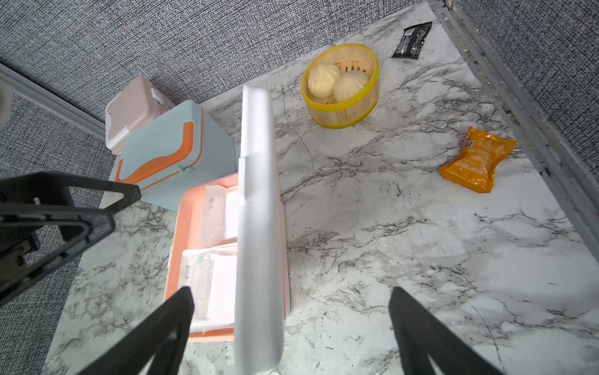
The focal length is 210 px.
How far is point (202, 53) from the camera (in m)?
0.607
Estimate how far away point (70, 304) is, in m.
0.575
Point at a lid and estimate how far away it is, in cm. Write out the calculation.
Pixel: (163, 149)
Endpoints: (116, 174), (202, 125)
Size in pixels = √((202 - 116)² + (174 - 125)²) = 99 px
Real size ≈ 21.2 cm
Distance from the camera = focal length · real size / size in pixels = 210 · 21.2 / 99 = 45.0 cm
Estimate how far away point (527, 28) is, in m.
0.368
